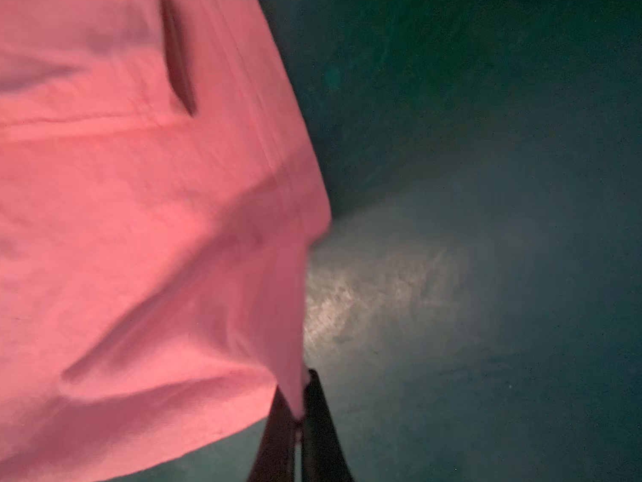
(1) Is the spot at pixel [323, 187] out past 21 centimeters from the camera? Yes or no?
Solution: no
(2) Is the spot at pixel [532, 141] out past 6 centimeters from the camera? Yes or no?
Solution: yes
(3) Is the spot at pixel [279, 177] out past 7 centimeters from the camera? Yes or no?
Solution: yes
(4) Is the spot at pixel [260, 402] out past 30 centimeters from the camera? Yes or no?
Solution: no
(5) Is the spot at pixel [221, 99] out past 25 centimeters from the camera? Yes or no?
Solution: no
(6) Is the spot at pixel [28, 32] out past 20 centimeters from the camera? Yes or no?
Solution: no
